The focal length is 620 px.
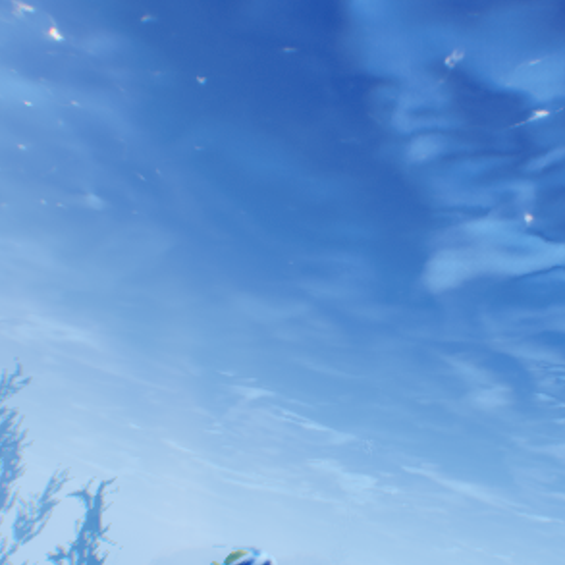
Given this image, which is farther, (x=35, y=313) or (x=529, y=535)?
(x=529, y=535)

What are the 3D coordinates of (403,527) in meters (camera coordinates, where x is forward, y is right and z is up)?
(37.82, 7.79, -15.78)

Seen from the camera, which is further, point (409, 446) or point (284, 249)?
point (409, 446)

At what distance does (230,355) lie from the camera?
20619 millimetres

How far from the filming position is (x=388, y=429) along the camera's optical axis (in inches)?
875

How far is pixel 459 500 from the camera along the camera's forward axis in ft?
92.4

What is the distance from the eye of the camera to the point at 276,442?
93.2 feet

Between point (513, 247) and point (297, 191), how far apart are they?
4.23m

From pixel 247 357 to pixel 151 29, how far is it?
39.4ft

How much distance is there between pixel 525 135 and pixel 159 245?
9.48 meters

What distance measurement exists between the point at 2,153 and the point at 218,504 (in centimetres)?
4071

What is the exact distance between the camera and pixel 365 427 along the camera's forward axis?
22.8 metres

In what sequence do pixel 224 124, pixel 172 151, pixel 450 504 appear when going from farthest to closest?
pixel 450 504 → pixel 172 151 → pixel 224 124

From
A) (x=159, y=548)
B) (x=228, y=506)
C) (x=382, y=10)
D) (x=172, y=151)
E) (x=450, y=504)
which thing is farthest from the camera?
(x=228, y=506)

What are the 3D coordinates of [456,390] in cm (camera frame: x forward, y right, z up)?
(1745, 514, -321)

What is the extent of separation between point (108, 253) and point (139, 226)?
2129mm

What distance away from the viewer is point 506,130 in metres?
8.97

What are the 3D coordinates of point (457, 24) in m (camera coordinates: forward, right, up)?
(7.90, 2.28, 3.30)

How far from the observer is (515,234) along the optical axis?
1080 centimetres

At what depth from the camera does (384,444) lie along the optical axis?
2397 cm

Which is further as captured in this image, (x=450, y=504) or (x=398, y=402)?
(x=450, y=504)

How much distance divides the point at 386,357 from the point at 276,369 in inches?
181

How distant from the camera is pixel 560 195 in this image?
31.6 ft
